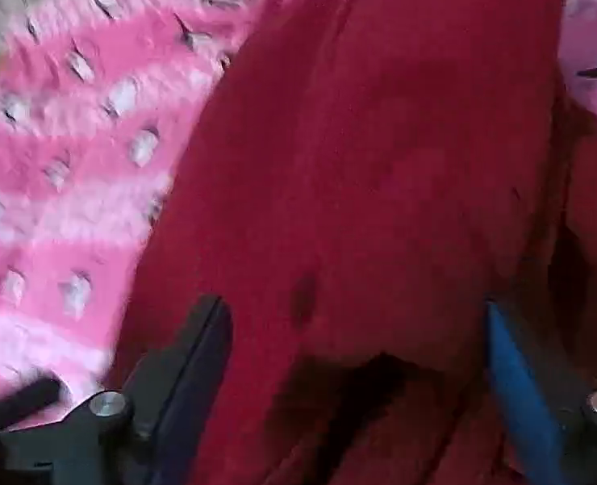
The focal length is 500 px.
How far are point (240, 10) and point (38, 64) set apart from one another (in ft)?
1.18

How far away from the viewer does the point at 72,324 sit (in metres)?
0.35

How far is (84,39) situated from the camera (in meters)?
0.51

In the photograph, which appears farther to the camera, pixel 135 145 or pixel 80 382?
pixel 135 145

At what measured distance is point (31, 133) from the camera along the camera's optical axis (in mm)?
544

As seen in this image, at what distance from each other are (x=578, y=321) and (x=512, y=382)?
2.40 inches

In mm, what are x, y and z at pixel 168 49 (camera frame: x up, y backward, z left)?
(192, -468, 137)

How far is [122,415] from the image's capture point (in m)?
0.08

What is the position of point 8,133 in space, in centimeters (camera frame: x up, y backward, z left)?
(12.5, -54.5, 37.2)

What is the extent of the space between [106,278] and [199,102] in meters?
0.16

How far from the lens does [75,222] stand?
420 millimetres

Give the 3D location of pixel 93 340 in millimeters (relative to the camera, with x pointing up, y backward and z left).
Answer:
(-71, -323, 143)

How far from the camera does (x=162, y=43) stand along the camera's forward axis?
0.47 m

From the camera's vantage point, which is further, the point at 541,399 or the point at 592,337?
the point at 592,337

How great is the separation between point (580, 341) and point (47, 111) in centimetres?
60.2

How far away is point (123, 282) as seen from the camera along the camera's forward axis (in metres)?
0.33

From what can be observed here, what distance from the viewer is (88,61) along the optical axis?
52.2 centimetres

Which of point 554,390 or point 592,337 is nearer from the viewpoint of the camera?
point 554,390

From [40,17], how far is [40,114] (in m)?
0.13

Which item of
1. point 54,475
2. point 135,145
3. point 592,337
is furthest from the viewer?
point 135,145

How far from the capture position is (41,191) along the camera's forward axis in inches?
21.03

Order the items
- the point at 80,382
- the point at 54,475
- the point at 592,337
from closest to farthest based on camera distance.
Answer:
the point at 54,475, the point at 592,337, the point at 80,382

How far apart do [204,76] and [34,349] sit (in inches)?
10.99
